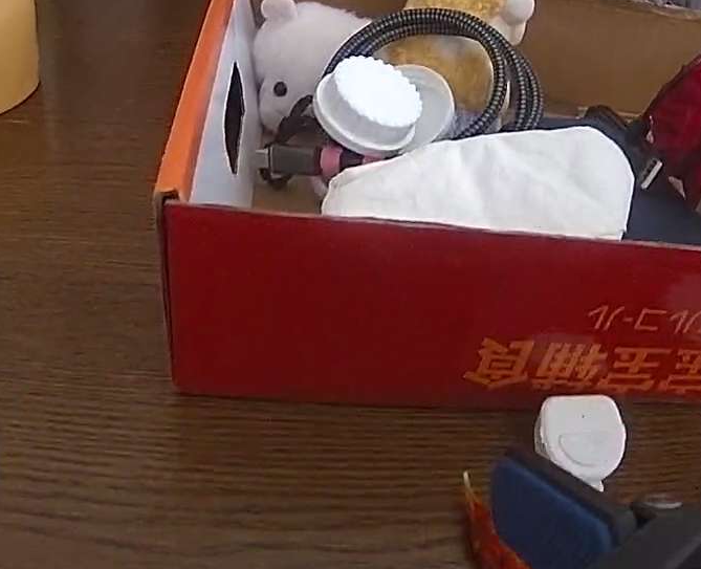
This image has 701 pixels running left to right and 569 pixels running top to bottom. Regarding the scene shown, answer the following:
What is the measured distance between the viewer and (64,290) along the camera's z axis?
26.5 cm

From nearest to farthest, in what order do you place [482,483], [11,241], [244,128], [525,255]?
[525,255]
[482,483]
[11,241]
[244,128]

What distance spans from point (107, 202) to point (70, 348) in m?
0.09

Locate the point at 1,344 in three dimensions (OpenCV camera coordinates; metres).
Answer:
(-0.115, 0.020, 0.241)

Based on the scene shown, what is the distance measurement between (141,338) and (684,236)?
0.20 m

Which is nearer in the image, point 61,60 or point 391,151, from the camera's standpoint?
point 391,151

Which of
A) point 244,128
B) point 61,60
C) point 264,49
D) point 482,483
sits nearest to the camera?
point 482,483

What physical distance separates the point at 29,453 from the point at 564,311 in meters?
0.16

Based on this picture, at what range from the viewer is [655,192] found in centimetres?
29.1

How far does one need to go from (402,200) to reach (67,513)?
14.9cm

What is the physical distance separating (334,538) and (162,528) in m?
0.05

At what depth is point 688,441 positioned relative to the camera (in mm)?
242

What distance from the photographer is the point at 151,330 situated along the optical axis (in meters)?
0.26

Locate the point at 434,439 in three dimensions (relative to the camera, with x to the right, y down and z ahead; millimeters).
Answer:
(26, 47, 233)

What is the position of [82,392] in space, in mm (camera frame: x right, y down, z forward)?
(-82, 34, 230)

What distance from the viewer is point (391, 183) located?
0.27 meters

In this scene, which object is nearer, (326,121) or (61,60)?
(326,121)

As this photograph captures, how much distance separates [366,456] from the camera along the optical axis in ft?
0.74

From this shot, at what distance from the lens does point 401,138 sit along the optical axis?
29.1 centimetres

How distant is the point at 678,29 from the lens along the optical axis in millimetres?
391

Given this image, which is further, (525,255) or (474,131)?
(474,131)

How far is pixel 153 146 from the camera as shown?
1.141 ft

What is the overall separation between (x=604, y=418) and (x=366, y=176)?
11.6 centimetres
